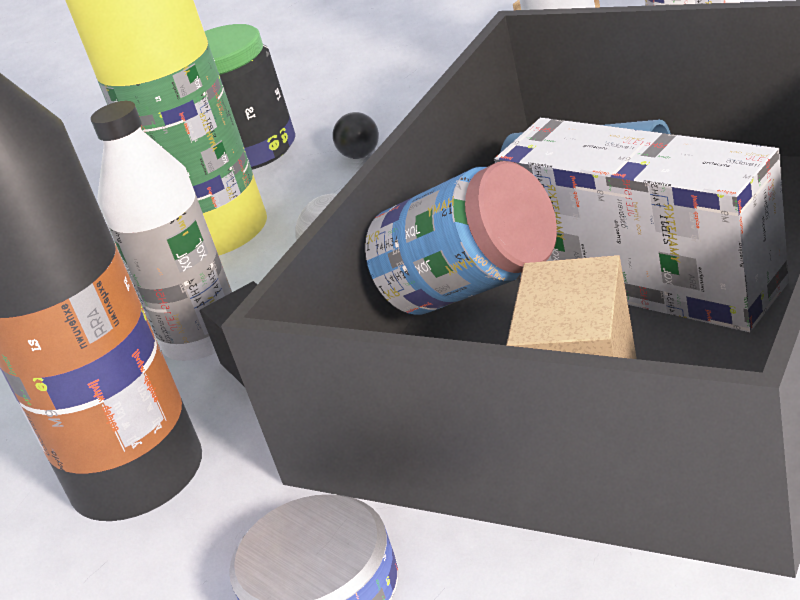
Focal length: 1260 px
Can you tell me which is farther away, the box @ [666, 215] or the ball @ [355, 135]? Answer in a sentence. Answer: The ball is the farther one.
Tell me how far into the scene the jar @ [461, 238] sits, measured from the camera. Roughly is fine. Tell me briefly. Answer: Approximately 72cm.
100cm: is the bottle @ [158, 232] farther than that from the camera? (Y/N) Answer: N
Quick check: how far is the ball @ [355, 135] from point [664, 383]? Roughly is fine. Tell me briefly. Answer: Straight line: 54cm.
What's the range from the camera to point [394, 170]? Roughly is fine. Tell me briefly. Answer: Maybe 82cm.
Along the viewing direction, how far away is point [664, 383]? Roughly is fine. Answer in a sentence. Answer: It's roughly 57cm from the lens.
